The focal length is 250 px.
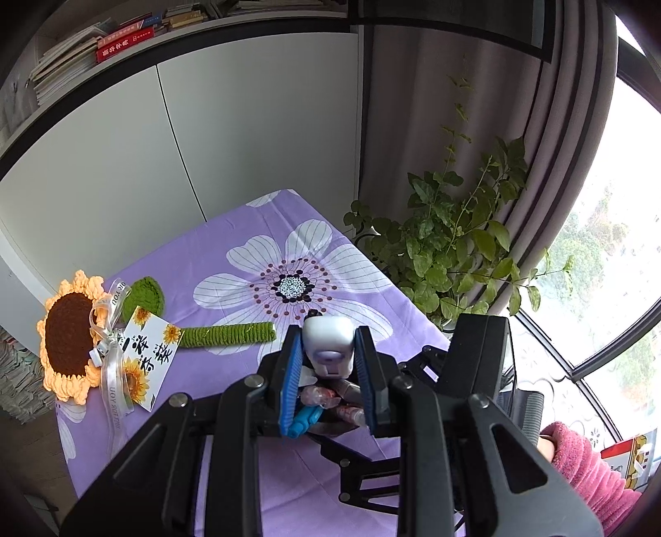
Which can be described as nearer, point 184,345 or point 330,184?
point 184,345

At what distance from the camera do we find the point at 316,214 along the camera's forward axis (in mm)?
411

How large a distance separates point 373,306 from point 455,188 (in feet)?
1.218

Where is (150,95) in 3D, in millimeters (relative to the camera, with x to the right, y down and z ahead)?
(-364, -351, 319)

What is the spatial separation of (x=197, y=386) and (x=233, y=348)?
6.3 centimetres

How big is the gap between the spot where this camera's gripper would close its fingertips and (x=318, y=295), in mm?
184

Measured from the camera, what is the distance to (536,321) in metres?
0.833

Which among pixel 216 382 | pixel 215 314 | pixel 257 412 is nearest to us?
pixel 257 412

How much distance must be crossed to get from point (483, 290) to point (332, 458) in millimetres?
617

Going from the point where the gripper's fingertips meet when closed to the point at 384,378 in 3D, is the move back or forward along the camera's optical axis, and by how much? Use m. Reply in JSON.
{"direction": "back", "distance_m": 0.051}

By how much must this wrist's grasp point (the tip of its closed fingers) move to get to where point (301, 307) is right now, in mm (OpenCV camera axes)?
(-36, 10, 173)

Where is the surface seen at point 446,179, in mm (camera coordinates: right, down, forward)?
(239, -188, 465)

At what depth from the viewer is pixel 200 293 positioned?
31.5cm

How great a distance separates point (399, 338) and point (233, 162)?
55.2 centimetres

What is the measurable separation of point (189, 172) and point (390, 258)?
1.764 feet

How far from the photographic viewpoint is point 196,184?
0.532m

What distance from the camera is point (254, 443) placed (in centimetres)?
5.4

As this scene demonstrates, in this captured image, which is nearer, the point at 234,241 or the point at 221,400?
the point at 221,400

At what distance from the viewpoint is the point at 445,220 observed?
43.9 centimetres

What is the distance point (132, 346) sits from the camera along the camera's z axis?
225mm

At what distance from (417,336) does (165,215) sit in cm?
60.7

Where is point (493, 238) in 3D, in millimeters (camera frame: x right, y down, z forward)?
(372, -73, 496)

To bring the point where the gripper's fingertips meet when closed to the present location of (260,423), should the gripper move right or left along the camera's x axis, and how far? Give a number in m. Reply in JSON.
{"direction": "left", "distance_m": 0.021}

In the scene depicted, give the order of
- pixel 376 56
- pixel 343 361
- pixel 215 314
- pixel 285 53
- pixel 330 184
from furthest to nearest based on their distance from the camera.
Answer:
1. pixel 330 184
2. pixel 376 56
3. pixel 285 53
4. pixel 215 314
5. pixel 343 361

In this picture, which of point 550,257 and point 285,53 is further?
point 550,257

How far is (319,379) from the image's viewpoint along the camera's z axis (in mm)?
136

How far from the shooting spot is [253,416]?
0.211 feet
